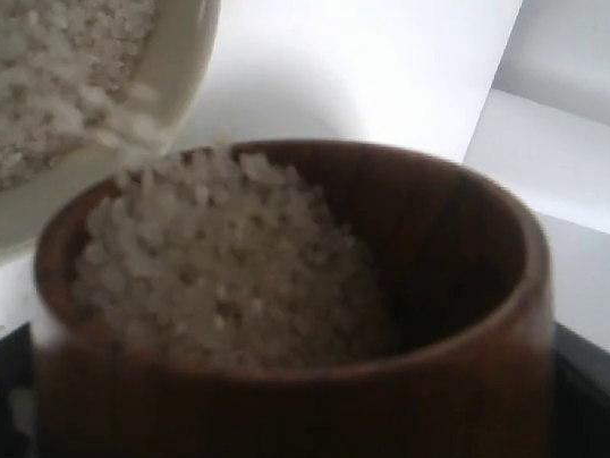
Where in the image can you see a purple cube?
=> purple cube not visible
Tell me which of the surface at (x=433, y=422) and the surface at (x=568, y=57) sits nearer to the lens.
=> the surface at (x=433, y=422)
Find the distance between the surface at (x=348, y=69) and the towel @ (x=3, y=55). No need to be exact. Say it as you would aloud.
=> not in this picture
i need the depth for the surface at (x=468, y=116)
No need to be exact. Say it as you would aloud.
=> forty-five centimetres
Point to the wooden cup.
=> (x=297, y=409)
